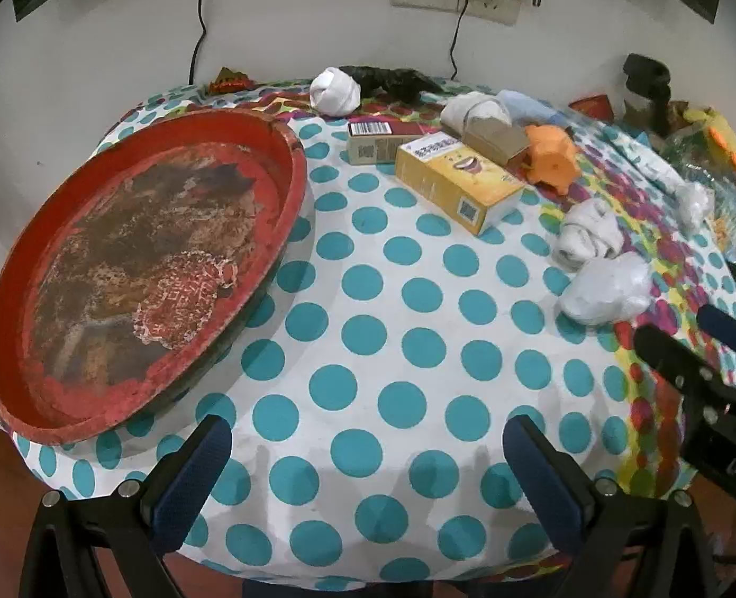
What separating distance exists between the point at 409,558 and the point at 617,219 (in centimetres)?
33.0

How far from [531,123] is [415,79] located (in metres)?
0.129

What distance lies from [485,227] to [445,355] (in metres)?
0.103

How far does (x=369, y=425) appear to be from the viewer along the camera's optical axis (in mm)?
151

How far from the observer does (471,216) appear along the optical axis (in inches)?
8.33

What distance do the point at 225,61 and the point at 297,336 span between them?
1.440ft

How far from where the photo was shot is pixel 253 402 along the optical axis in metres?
0.155

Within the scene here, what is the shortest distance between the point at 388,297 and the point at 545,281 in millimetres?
110

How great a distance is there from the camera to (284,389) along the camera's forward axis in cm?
16.0

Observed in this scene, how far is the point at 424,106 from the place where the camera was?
33.1 centimetres

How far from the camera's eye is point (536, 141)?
9.78 inches

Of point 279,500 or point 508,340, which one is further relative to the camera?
point 508,340

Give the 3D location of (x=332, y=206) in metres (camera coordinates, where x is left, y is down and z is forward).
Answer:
(0.026, -0.068, 0.231)

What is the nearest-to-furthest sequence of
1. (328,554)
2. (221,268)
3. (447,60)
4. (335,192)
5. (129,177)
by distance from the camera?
(328,554) < (221,268) < (335,192) < (129,177) < (447,60)

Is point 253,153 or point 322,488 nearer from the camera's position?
point 322,488

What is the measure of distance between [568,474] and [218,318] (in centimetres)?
14.6

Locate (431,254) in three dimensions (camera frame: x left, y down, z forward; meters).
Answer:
(-0.041, -0.029, 0.208)

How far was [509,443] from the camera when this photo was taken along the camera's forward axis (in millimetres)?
101

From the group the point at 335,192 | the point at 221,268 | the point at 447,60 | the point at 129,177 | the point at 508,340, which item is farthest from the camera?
the point at 447,60

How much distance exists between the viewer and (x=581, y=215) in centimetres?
19.7

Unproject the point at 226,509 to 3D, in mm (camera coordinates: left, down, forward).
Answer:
(70, 102, 125)

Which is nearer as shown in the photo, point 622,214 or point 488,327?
point 488,327

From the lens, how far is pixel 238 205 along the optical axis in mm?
233
